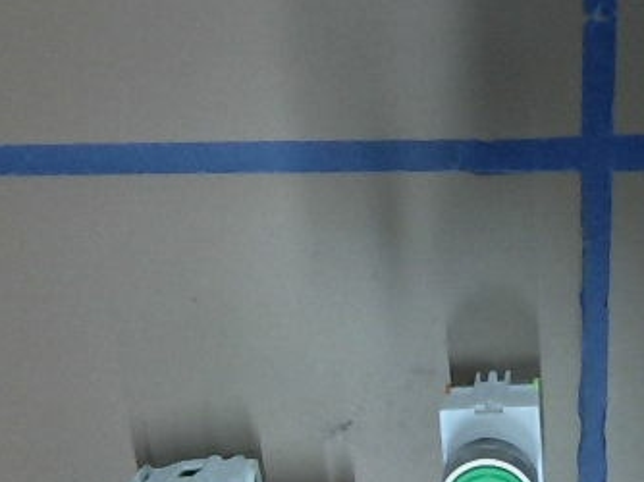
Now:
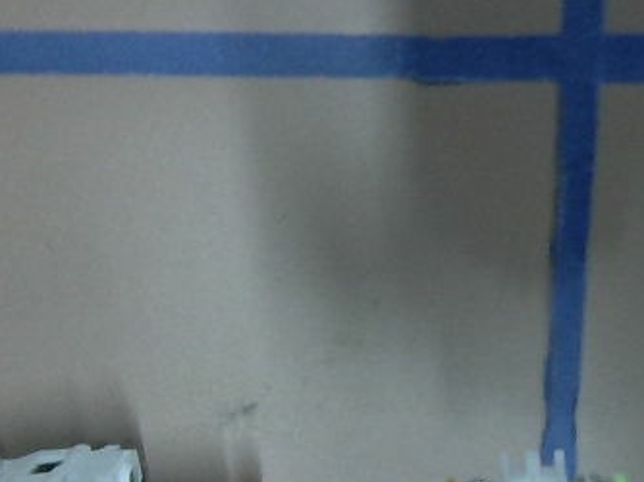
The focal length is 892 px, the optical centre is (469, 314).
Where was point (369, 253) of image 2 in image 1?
[438, 304]
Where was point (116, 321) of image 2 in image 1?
[244, 359]
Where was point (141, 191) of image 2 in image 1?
[266, 260]
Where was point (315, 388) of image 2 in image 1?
[396, 410]
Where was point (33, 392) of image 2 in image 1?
[179, 415]
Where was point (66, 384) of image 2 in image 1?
[205, 409]
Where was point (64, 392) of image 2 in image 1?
[203, 415]
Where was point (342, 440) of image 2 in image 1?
[417, 451]
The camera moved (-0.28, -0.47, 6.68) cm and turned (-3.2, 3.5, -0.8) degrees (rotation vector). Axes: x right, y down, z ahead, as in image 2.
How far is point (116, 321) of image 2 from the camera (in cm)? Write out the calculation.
Match in image 1: (244, 359)
Lens distortion: small
With the camera's turn undone = (244, 359) rotated by (3.2, -3.5, 0.8) degrees = (185, 306)
Parallax in x = 185 - 116 = 69 px
Pixels from centre = 185 - 469 = -284 px
Depth = (focal length · move right - pixels from centre · move ahead) / parallax = (892 · (-0.28) - (-284) · 6.68) / 69 = (-249.76 - (-1897.12)) / 69 = 1647.36 / 69 = 23.9 cm
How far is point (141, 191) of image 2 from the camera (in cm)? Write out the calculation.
Match in image 1: (266, 260)
Lens distortion: small
With the camera's turn undone = (266, 260) rotated by (3.2, -3.5, 0.8) degrees = (208, 205)
Parallax in x = 208 - 141 = 67 px
Pixels from centre = 208 - 469 = -261 px
Depth = (focal length · move right - pixels from centre · move ahead) / parallax = (892 · (-0.28) - (-261) · 6.68) / 67 = (-249.76 - (-1743.48)) / 67 = 1493.72 / 67 = 22.3 cm
